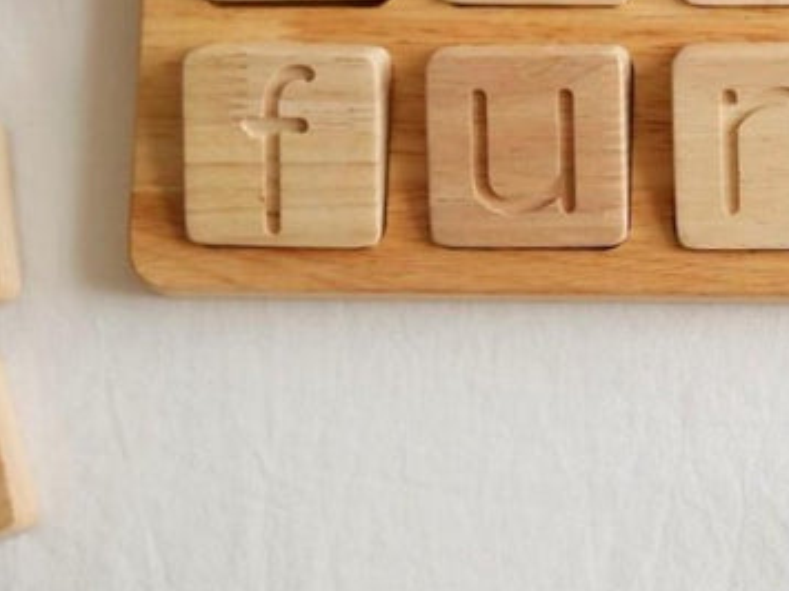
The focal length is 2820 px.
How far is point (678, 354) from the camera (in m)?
0.564
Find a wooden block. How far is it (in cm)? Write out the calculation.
Location: (285, 145)
Edges: (192, 241), (378, 49)
Apparent size = √((378 - 192)² + (241 - 49)²) = 267 px
Actual size ≈ 5.3 cm
Depth = focal length · actual size / apparent size = 2820 · 5.3 / 267 = 56.0 cm
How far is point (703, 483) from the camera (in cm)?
56.0
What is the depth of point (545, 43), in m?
0.560
